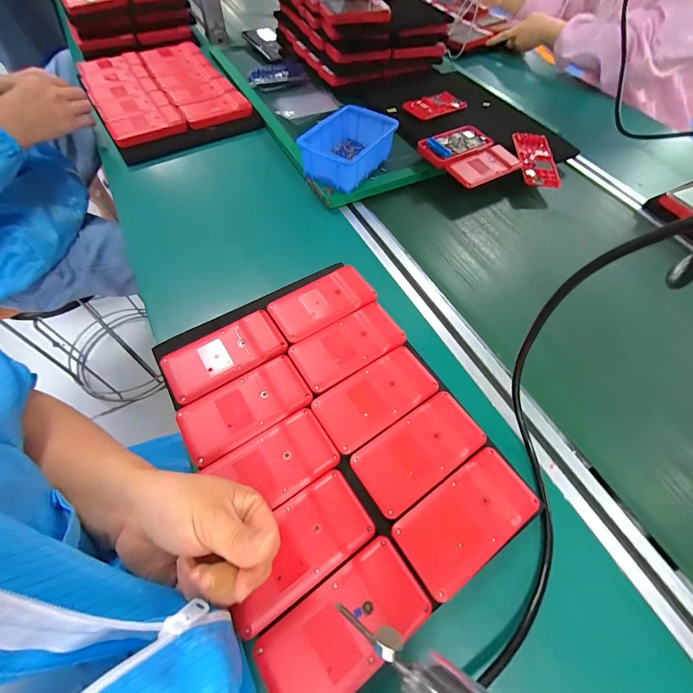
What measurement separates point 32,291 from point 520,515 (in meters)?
0.850

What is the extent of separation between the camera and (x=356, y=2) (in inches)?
24.43

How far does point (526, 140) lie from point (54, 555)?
0.770 m

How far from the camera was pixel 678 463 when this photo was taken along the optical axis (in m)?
0.450

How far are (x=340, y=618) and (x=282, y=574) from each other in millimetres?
52

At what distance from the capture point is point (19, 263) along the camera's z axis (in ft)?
1.863

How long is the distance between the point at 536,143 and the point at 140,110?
71.0 centimetres

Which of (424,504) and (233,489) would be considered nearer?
(233,489)

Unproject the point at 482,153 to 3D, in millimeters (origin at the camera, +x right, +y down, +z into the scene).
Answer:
(226, -320, 539)

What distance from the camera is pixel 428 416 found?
1.028ft

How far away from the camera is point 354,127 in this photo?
532 millimetres

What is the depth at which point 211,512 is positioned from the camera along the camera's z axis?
205 mm

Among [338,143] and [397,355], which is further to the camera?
[338,143]

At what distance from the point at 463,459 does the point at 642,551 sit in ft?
0.585

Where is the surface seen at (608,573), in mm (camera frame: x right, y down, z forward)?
(224, 194, 277)

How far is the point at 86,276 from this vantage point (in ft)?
2.111

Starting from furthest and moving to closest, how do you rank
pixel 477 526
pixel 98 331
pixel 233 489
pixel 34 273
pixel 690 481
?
pixel 98 331, pixel 34 273, pixel 690 481, pixel 477 526, pixel 233 489

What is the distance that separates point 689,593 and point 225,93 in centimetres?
92.9

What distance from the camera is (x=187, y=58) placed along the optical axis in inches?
27.23

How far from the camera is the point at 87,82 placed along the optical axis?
636mm

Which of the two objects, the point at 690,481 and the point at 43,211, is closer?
the point at 690,481

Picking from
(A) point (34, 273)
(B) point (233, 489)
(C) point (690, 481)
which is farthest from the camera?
(A) point (34, 273)

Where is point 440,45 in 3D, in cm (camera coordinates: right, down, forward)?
(19.3, -61.8, 66.7)
